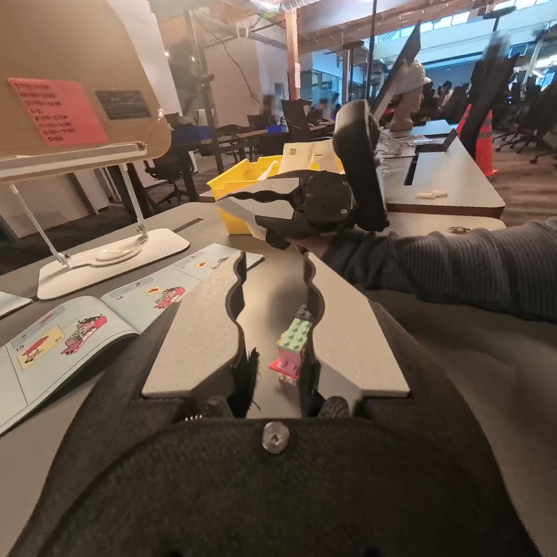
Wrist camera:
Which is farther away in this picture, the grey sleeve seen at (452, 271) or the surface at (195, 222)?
The surface at (195, 222) is farther.

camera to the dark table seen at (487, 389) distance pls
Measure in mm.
That's 168 mm.

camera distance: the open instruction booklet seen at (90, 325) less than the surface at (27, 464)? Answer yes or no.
no

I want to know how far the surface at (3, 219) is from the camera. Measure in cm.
Roughly 272.0 cm.

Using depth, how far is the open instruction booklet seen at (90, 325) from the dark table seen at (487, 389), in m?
Around 0.350 m.

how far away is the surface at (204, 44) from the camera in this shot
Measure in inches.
It's roughly 193.0 in from the lens.

